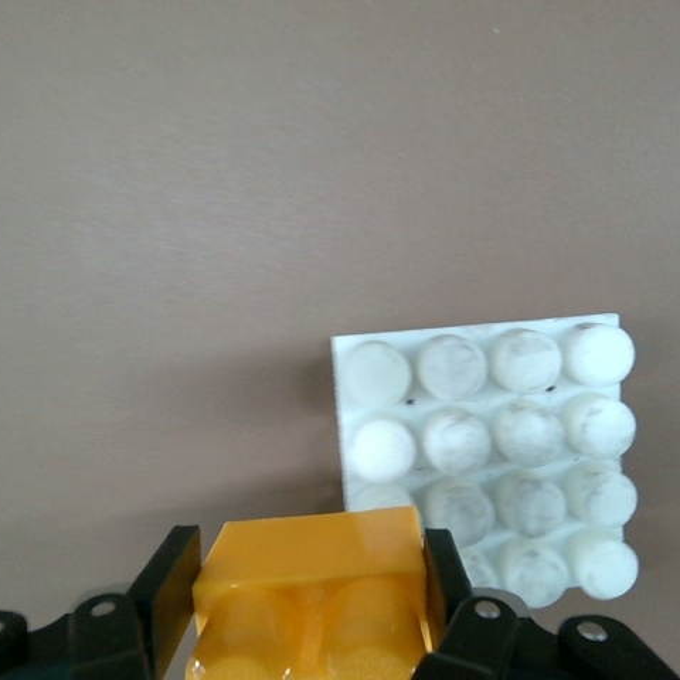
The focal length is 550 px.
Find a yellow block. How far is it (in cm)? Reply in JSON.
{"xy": [318, 595], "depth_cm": 14.1}
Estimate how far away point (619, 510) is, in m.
0.233
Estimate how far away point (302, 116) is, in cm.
22.8
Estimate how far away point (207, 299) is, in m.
0.234
